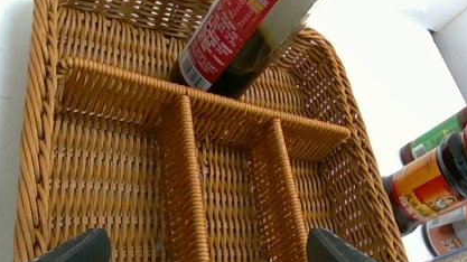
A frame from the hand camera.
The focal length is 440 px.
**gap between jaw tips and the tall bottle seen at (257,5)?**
200 millimetres

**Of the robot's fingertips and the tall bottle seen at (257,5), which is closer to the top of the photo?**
the tall bottle seen at (257,5)

